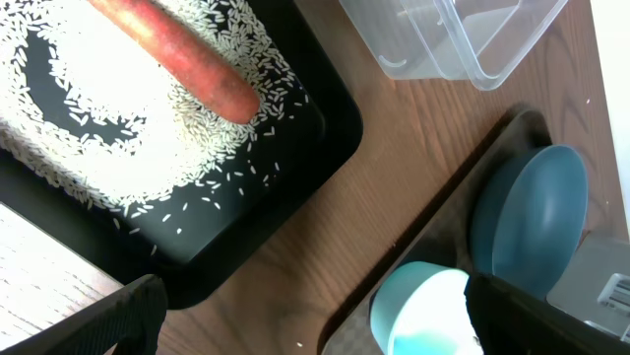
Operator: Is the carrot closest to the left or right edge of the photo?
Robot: left
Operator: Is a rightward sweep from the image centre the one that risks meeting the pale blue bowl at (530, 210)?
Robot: yes
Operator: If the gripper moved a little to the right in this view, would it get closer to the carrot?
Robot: no
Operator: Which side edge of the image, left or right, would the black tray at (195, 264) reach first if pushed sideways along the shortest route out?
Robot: left
